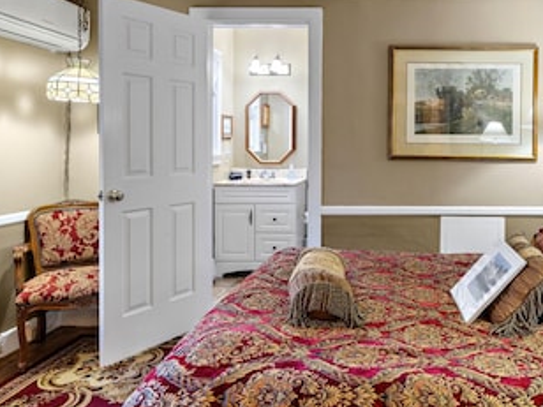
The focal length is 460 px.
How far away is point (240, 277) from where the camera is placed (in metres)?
4.96

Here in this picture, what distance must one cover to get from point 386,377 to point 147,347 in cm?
236

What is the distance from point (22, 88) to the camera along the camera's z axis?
11.3 ft

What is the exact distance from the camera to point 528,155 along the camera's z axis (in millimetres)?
3020

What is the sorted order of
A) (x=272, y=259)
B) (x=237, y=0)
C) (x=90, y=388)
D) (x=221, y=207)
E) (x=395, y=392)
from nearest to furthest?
1. (x=395, y=392)
2. (x=272, y=259)
3. (x=90, y=388)
4. (x=237, y=0)
5. (x=221, y=207)

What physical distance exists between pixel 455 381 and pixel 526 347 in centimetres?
33

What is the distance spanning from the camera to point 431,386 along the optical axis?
1.19 meters

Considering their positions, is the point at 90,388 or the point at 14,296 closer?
the point at 90,388

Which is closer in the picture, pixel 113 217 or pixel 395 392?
pixel 395 392

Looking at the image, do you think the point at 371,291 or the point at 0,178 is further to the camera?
the point at 0,178

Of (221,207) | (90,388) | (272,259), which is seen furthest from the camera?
(221,207)

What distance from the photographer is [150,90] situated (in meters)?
3.15

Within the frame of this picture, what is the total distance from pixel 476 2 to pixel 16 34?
301 cm

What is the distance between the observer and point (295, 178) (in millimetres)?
5152

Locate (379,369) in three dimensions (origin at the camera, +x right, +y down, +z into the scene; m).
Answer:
(0.31, 0.44, 1.29)

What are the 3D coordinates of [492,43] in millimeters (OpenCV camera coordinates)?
(1602, -1164, 2991)

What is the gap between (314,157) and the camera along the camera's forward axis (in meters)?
3.41

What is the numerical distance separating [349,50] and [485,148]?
1.25m

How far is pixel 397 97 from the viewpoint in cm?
323

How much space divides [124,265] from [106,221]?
307 millimetres

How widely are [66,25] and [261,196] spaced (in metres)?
2.06

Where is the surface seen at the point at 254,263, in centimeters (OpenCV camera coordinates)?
(-9, 54, 468)

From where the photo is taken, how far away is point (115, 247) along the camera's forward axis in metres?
3.09
